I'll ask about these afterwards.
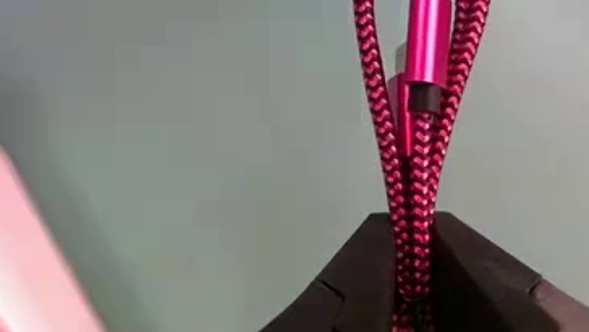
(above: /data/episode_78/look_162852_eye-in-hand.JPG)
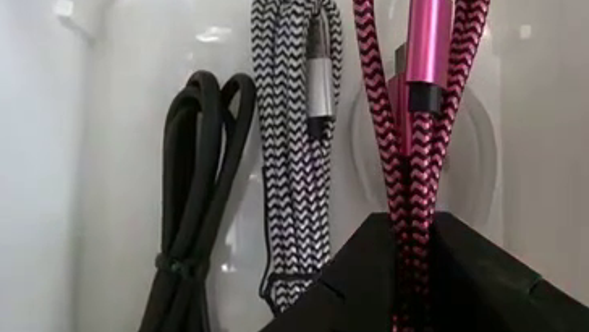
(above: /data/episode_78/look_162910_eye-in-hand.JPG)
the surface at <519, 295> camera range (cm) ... 7
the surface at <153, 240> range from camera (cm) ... 16
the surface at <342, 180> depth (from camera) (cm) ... 16
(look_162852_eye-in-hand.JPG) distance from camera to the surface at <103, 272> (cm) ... 22
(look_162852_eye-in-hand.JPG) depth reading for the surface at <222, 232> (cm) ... 22
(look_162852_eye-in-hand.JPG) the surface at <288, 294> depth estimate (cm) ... 21
